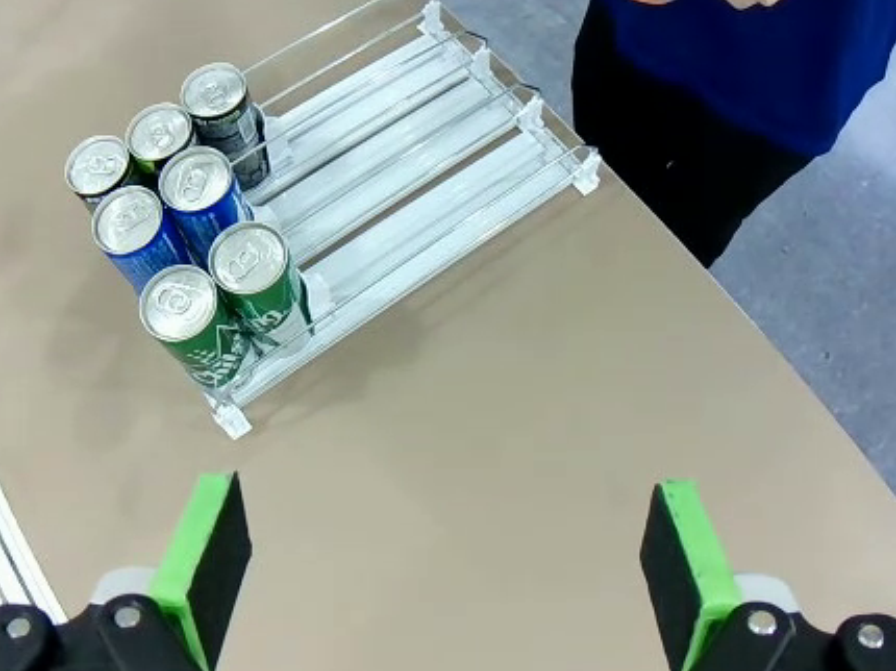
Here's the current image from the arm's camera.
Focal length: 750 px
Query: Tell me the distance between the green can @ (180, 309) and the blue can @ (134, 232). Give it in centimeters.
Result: Roughly 6.9 cm.
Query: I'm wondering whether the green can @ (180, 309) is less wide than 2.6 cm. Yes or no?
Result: No.
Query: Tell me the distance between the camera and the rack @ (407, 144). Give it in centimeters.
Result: Roughly 66.0 cm.
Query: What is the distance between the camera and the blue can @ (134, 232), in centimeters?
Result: Roughly 47.3 cm.
